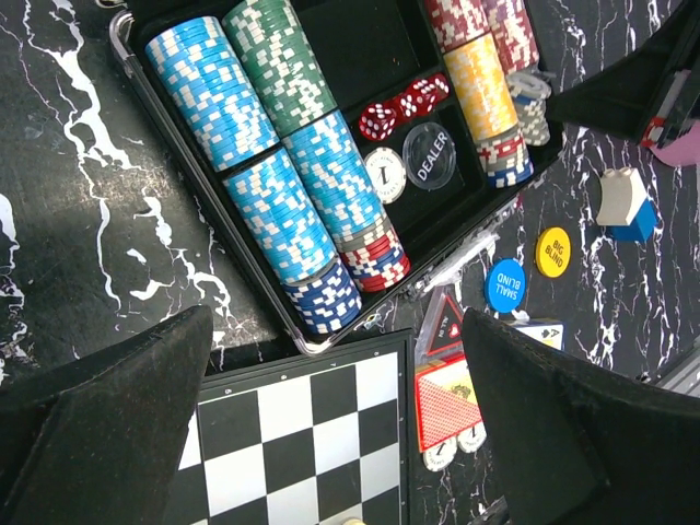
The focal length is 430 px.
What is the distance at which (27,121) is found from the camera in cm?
20.9

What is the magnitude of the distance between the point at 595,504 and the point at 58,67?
0.273 m

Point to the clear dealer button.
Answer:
(430, 153)

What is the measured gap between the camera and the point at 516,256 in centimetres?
40.5

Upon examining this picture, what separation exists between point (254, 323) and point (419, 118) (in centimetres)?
19.1

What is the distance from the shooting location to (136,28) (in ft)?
0.651

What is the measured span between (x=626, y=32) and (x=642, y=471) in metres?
0.568

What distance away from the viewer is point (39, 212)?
0.704ft

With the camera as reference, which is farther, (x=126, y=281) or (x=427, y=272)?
(x=427, y=272)

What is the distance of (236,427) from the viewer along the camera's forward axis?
25.6 centimetres

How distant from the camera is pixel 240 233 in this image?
0.234 metres

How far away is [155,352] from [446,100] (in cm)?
28.0

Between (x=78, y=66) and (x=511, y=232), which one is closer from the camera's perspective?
(x=78, y=66)

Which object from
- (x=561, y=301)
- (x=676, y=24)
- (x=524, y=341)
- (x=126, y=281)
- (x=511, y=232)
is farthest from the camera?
(x=561, y=301)

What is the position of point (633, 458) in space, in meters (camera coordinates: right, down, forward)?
(0.043, 0.028, 0.062)

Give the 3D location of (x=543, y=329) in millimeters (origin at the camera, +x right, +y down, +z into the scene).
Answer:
(190, 60, 402)

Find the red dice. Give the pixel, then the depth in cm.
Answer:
(405,104), 28.8 cm

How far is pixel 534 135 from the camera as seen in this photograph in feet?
1.128

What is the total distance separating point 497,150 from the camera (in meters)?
0.322
